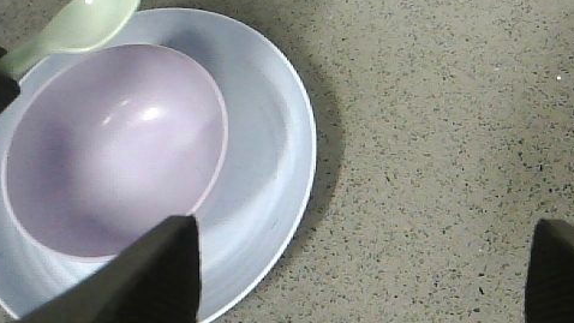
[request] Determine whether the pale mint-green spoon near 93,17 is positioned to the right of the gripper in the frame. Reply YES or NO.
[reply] NO.
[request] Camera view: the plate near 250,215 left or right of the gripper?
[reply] The plate near 250,215 lies to the gripper's left.
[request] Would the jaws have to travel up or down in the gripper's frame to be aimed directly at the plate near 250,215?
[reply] In the end effector's frame, the vertical direction toward the plate near 250,215 is down.
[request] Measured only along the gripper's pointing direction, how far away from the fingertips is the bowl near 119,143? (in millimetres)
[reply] The forward distance from the fingertips along the approach axis to the bowl near 119,143 is 266 millimetres.
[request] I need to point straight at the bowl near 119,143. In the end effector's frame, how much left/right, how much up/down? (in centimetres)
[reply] The in-plane displacement from the gripper axis to the bowl near 119,143 amounts to 16.4 centimetres to the left and 9.1 centimetres down.
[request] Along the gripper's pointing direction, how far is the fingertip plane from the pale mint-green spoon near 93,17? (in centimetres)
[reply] The along-axis distance from the fingertips to the pale mint-green spoon near 93,17 works out to 19.5 centimetres.
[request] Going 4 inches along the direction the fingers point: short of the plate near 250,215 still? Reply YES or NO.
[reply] YES.
